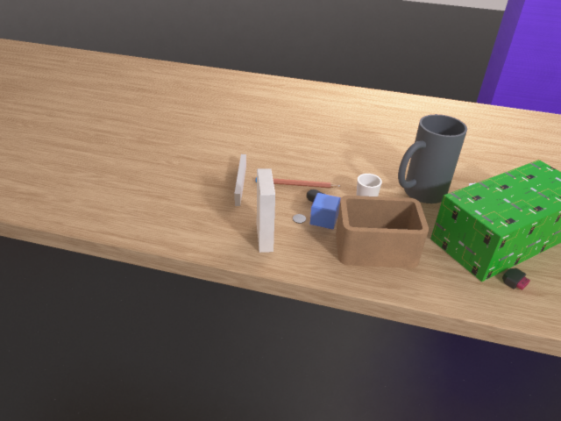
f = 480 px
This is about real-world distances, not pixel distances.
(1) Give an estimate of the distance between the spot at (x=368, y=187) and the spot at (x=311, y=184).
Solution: 9.5 cm
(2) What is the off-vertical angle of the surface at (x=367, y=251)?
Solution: 0°
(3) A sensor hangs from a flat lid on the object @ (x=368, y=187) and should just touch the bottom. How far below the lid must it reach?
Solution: 3.3 cm
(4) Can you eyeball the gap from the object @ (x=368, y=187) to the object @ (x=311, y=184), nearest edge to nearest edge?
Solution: 3.2 cm
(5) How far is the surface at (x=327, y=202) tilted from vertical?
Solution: 90°
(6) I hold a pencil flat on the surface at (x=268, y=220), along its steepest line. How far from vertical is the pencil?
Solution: 0°
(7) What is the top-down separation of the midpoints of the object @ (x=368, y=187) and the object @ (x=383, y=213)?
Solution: 10.1 cm
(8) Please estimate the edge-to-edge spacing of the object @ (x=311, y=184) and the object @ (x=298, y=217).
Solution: 6.9 cm
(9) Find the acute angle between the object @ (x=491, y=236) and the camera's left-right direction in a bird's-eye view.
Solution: 30°
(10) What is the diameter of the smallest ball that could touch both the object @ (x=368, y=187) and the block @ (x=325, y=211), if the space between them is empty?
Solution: 4.0 cm
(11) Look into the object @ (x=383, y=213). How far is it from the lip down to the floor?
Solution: 5.0 cm
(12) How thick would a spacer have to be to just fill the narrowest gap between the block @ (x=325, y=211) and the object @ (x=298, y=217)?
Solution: 0.8 cm
